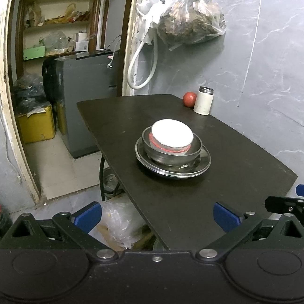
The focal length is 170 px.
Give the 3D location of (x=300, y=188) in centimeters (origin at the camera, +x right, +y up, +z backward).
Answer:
(23.8, -5.6, -19.9)

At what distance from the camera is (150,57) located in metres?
0.889

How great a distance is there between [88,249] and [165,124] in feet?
1.082

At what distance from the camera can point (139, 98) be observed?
76.1 cm

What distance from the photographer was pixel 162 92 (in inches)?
37.78

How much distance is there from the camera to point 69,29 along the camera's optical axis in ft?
4.942

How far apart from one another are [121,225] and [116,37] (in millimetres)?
1654

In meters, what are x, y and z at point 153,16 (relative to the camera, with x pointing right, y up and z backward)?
(0.000, 0.613, -0.618)

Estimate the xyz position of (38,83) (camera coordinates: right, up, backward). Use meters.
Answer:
(-1.179, 0.715, -1.431)

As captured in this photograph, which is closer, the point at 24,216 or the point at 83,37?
the point at 24,216

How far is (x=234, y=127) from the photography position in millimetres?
622

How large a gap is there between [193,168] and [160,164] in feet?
0.214

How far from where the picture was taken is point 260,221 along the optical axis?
76 mm

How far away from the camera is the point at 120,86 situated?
3.496 feet

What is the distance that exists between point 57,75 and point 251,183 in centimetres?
146.1

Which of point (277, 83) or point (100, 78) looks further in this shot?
point (100, 78)

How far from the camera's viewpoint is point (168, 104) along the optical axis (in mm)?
734

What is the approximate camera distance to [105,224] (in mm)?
656

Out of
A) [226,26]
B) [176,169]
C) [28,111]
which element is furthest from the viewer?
[28,111]

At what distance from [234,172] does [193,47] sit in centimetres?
60.5

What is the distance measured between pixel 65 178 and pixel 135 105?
984 millimetres

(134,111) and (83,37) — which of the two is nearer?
(134,111)

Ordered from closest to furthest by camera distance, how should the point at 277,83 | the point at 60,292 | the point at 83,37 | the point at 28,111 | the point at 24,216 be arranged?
the point at 60,292 → the point at 24,216 → the point at 277,83 → the point at 28,111 → the point at 83,37
